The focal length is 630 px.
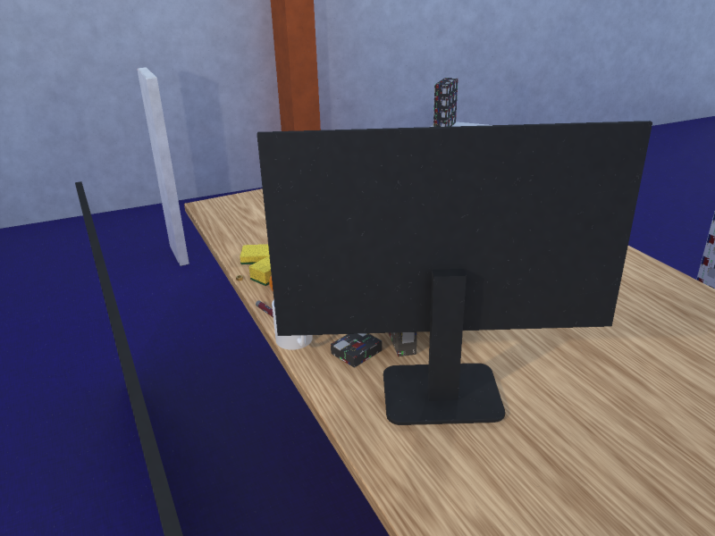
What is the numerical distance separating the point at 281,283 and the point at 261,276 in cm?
52.0

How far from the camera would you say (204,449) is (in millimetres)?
2000

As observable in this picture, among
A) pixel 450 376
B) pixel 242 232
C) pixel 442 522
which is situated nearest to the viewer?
pixel 442 522

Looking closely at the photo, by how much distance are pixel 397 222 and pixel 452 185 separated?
109 millimetres

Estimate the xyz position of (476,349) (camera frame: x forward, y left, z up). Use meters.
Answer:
(1.354, -0.255, -0.175)

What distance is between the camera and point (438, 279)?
107.1 cm

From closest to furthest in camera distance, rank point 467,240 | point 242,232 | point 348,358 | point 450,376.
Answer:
point 467,240 < point 450,376 < point 348,358 < point 242,232

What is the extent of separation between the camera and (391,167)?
1003 millimetres

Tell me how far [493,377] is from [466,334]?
6.58 inches

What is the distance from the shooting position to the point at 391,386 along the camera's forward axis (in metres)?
1.238

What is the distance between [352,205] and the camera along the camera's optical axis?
1.033 m

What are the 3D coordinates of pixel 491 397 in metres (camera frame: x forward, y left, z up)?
(1.203, -0.254, -0.245)

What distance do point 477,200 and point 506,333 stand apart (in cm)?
47.1

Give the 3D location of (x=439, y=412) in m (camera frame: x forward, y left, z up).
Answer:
(1.169, -0.151, -0.267)

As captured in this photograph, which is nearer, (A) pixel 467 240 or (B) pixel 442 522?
(B) pixel 442 522

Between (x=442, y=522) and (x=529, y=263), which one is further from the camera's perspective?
(x=529, y=263)

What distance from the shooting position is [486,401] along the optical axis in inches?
46.93

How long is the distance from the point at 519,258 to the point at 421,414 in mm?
337

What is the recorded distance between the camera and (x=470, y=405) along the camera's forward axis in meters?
1.184

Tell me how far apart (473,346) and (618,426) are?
33.7 cm

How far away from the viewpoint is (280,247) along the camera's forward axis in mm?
1068

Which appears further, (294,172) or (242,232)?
(242,232)

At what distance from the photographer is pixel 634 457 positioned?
1.072 meters
